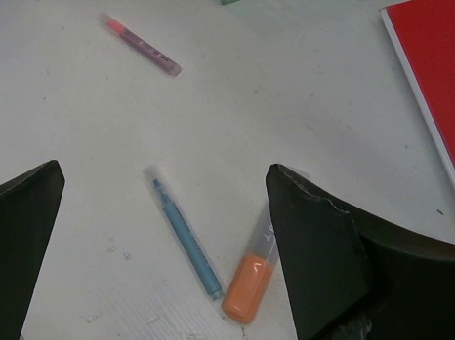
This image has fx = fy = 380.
Q: Which of the two, the red notebook or the blue pen near (161,192), is closer to the fingers of the gripper?
A: the blue pen
Q: teleop check: sideways distance from claw to the orange highlighter?
A: 5 cm right
